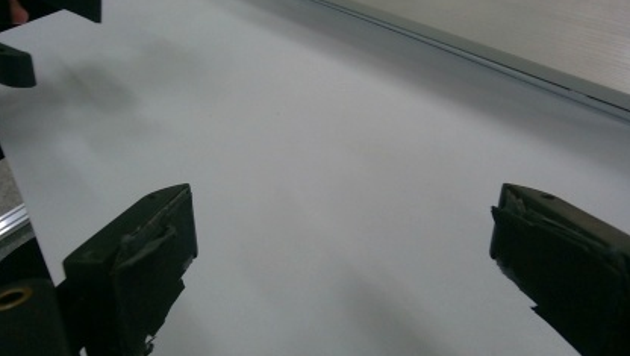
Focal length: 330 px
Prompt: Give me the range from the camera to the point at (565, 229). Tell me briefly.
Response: About 0.070 metres from the camera.

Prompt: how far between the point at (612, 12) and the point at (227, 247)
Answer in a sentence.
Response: I'd say 0.324 metres.

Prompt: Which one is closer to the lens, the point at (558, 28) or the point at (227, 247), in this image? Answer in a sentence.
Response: It's the point at (227, 247).

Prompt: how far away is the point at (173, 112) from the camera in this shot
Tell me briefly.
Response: Estimated at 0.258 metres.

